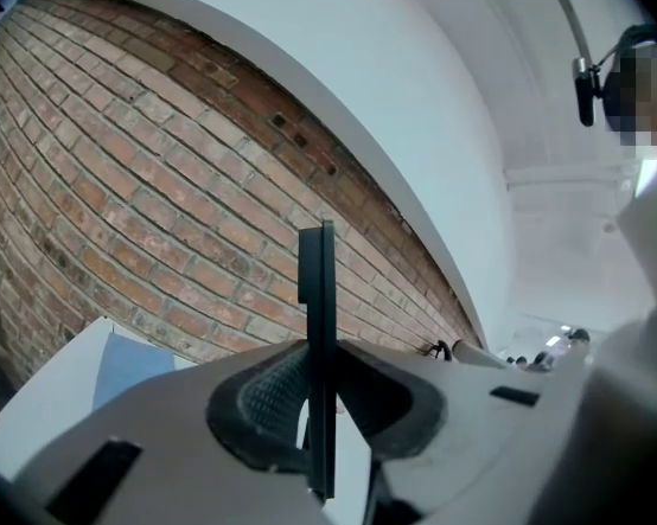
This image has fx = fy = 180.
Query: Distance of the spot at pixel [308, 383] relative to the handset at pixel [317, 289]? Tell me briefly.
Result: Estimated: 2.4 inches.
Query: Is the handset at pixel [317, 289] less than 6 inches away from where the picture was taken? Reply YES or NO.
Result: YES
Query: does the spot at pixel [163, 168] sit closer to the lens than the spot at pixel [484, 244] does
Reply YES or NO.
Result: YES
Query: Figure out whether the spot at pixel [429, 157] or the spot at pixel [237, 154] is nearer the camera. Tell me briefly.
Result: Closer: the spot at pixel [237, 154]
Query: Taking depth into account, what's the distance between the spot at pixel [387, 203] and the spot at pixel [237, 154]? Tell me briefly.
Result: Around 18.9 inches, point to point.
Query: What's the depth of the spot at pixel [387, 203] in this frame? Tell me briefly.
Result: Around 22.9 inches.
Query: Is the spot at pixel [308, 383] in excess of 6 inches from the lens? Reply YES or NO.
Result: NO
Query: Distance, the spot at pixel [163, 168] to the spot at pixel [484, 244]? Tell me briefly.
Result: Estimated: 49.2 inches.
